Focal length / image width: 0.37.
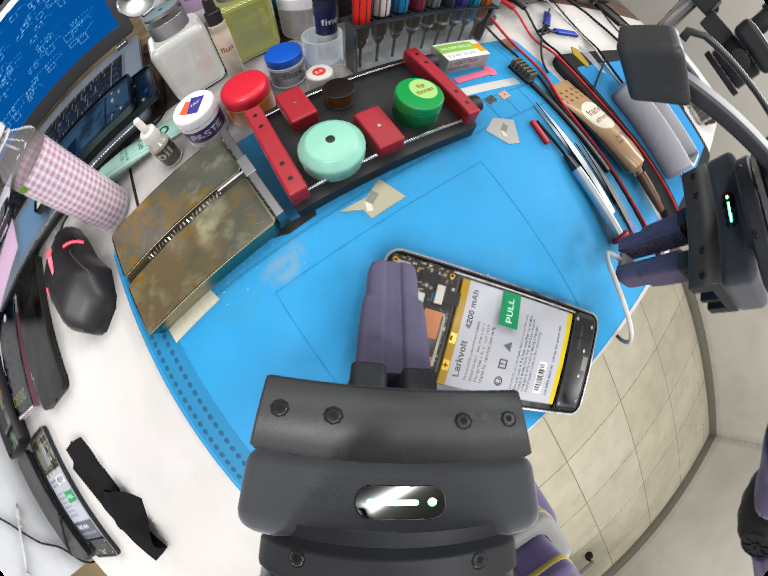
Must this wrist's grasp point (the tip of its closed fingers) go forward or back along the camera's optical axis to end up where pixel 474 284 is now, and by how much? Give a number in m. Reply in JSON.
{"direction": "forward", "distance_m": 0.035}

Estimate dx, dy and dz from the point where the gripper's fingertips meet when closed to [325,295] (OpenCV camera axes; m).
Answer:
(-0.037, 0.010, 0.034)

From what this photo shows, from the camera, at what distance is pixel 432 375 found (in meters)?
0.083

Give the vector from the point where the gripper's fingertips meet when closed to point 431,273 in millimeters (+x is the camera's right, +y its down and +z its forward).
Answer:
(24, -3, 34)

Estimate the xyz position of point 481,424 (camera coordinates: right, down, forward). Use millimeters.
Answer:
(24, 34, 63)

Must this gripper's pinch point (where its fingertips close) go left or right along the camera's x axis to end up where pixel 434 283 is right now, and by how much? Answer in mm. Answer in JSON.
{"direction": "right", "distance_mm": 26}

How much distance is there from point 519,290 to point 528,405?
7.7 centimetres

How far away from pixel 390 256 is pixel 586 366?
0.160 metres

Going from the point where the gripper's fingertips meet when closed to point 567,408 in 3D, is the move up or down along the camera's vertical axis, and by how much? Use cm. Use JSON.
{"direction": "down", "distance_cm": 9.0}

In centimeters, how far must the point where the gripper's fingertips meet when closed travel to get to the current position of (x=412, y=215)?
6.1

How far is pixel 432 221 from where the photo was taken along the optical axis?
17.5cm

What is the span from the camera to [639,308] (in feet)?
3.436

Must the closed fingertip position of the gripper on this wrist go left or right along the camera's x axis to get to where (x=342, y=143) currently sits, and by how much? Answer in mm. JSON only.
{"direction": "left", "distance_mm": 26}

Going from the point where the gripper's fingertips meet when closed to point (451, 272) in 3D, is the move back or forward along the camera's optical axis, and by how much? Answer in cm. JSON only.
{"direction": "forward", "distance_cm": 3.6}

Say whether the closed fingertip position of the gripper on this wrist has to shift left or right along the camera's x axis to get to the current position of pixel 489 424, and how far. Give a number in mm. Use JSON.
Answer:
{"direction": "right", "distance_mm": 23}

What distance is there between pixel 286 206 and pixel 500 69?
23.6 centimetres

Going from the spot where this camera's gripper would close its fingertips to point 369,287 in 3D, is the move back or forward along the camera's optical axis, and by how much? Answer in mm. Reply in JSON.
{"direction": "back", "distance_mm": 19}

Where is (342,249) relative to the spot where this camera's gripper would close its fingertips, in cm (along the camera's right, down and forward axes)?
(-2.8, -1.7, 3.9)

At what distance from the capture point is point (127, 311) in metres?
0.154

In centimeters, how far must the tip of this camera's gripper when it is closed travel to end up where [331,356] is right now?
6.4
